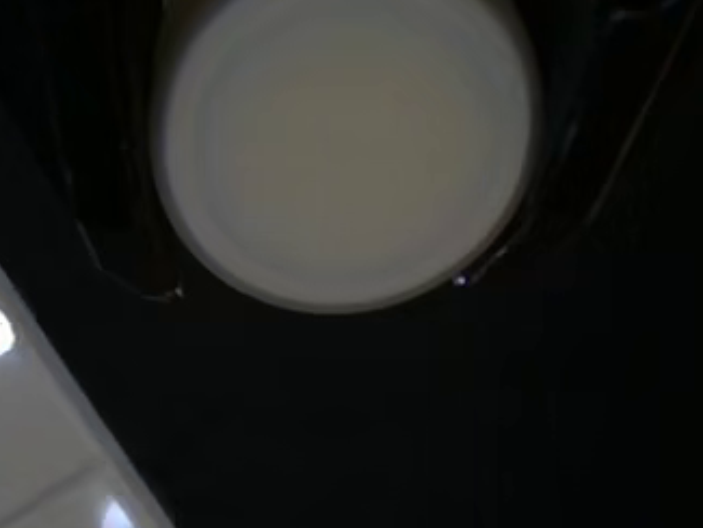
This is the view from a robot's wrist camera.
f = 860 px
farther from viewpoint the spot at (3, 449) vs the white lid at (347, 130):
spot at (3, 449)
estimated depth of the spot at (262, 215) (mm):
76
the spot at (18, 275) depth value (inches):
29.4
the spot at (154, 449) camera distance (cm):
77.9
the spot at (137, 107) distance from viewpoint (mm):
72
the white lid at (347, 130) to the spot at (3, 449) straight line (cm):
79.5
